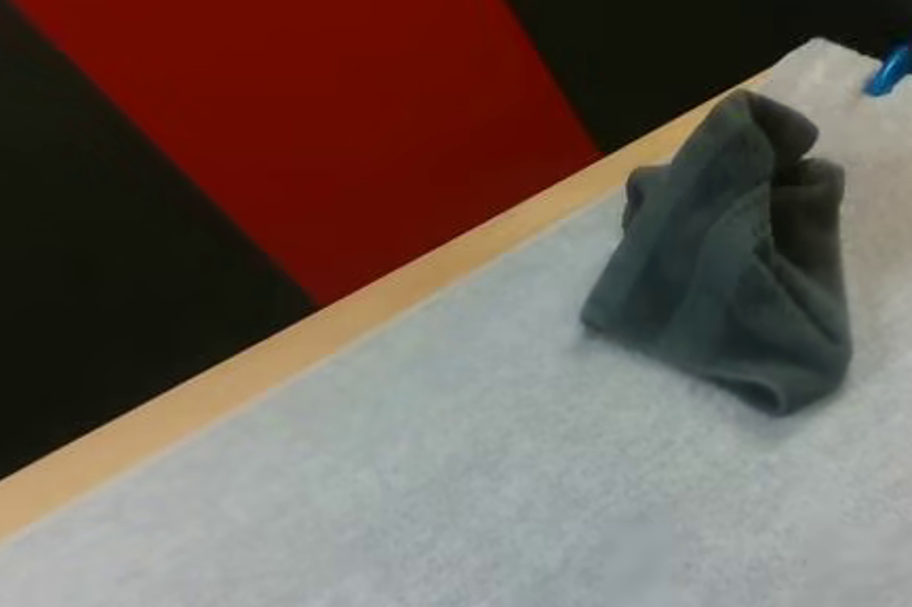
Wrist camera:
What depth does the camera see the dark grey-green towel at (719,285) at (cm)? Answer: approx. 56.4 cm
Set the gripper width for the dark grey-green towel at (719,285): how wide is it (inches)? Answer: approx. 4.4 in
